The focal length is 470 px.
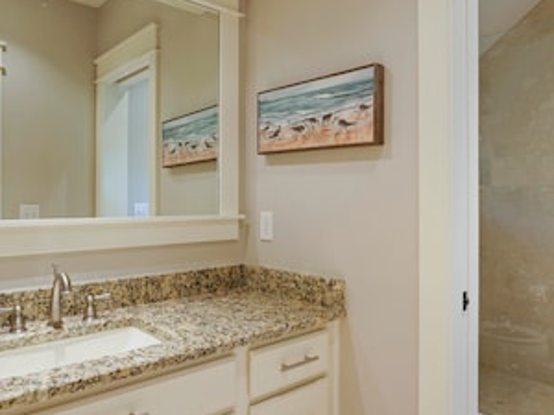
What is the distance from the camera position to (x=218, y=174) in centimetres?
199

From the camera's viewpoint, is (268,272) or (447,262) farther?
(268,272)

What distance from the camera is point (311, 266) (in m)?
1.78

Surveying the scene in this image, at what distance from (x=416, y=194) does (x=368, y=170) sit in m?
0.20

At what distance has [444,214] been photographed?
4.41ft

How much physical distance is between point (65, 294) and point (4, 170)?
444 millimetres

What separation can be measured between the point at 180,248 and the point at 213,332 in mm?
575

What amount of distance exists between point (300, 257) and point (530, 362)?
200 centimetres

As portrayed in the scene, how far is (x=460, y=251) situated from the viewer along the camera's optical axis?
137 cm

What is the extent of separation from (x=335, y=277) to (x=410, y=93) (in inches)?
27.2

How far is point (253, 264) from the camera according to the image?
6.63ft

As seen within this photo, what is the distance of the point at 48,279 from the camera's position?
1.57 meters

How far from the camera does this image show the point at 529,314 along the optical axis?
2940 mm

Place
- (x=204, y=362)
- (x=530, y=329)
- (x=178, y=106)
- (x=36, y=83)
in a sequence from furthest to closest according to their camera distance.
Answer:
(x=530, y=329) → (x=178, y=106) → (x=36, y=83) → (x=204, y=362)

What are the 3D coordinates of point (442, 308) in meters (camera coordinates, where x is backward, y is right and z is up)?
(-1.36, 0.48, -0.29)

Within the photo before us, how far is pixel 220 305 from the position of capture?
1.73 m

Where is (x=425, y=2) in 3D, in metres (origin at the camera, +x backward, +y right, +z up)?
(-1.36, 0.44, 0.61)

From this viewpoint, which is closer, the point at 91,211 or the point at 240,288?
the point at 91,211

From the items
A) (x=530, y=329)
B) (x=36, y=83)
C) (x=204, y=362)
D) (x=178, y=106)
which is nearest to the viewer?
(x=204, y=362)

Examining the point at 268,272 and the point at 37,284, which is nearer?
the point at 37,284

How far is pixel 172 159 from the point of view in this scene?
191 cm

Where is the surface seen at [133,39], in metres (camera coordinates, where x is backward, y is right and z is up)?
(-1.80, -0.55, 0.65)

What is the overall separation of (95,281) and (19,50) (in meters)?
0.82
